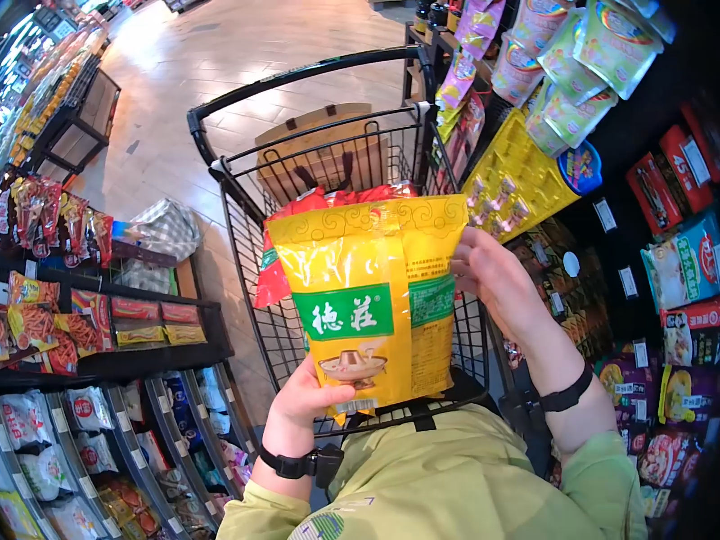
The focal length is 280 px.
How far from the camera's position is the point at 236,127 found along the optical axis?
1914 millimetres

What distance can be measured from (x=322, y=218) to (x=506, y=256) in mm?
170

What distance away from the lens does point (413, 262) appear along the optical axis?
0.762ft

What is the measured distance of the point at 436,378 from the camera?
0.953 feet

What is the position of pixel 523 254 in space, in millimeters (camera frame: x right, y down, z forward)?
(657, -65, 967)

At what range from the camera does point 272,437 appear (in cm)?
30.4

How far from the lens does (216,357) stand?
49.43 inches

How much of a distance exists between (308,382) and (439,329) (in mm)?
155

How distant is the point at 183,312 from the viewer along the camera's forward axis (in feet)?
3.393

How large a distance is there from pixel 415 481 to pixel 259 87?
65.0cm

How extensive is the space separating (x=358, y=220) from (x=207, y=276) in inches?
60.77

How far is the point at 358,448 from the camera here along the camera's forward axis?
0.408 m

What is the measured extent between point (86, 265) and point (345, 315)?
0.965 metres

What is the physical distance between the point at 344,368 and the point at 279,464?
17.9cm

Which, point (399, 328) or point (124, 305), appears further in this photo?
point (124, 305)

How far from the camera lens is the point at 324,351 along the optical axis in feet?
0.851

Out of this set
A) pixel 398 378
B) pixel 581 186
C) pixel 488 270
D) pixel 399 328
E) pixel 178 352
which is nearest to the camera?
pixel 488 270

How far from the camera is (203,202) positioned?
158.8 cm

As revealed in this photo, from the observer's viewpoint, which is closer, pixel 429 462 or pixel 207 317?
pixel 429 462

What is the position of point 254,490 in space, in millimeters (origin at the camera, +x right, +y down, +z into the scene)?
(-135, 302, 269)

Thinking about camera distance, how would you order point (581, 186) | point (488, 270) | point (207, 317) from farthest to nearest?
1. point (207, 317)
2. point (581, 186)
3. point (488, 270)

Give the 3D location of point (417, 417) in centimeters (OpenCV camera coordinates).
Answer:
(10.5, 25.2, 42.4)
